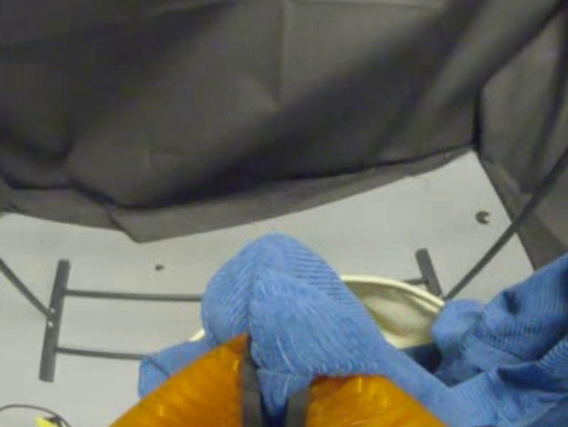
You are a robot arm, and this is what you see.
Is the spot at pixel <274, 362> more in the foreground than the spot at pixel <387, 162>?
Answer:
Yes.
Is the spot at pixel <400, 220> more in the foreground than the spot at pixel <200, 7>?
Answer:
No.
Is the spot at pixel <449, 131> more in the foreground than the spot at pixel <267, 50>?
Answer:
No.
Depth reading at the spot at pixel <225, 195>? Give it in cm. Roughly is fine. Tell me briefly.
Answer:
The spot at pixel <225, 195> has a depth from the camera of 110cm.
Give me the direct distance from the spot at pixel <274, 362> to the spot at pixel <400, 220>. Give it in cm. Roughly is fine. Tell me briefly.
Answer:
Straight-line distance, the spot at pixel <274, 362> to the spot at pixel <400, 220>: 102cm.
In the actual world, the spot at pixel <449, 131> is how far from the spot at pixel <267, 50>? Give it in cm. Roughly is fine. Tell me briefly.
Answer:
Going straight from the spot at pixel <449, 131> to the spot at pixel <267, 50> covers 61cm.
